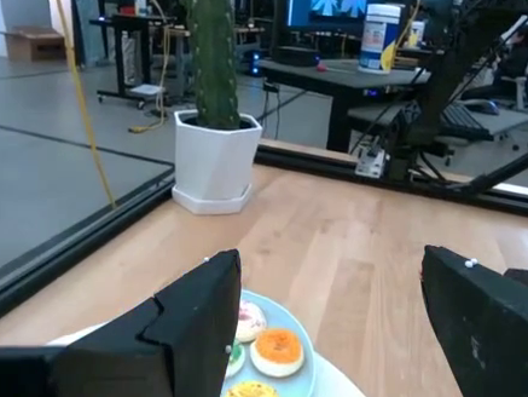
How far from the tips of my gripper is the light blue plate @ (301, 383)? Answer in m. 0.279 m
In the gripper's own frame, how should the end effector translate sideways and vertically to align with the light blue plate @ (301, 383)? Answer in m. left 0.003 m / down 0.222 m
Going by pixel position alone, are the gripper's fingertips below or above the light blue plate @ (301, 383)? above
